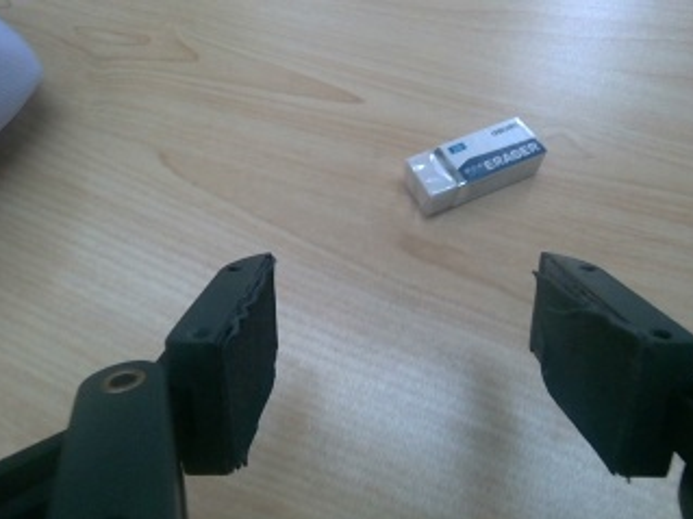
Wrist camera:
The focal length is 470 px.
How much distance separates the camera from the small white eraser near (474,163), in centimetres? 14.6 cm
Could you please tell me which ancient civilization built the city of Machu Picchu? The Inca
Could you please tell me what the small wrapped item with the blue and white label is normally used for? Rubbing out pencil marks
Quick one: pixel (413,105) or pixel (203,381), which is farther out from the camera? Pixel (413,105)
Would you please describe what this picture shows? A small wrapped eraser lies on a light wood-grain surface in front of a dark gripper's open jaws, with part of a pale rounded object at the upper left edge.
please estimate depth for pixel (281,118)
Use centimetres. 17.5 cm
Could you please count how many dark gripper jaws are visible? There are two dark gripper jaws visible.
